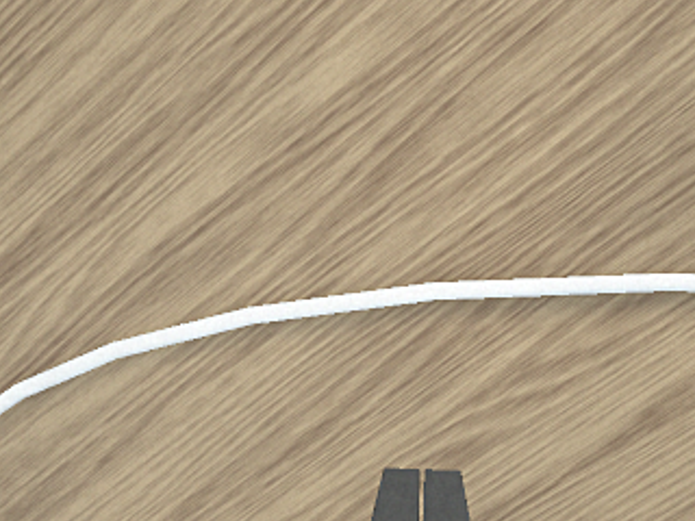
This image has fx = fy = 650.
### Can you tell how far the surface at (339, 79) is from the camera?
20.6 centimeters

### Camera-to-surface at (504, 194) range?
20.7 centimeters

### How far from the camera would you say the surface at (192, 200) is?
22.1 centimeters

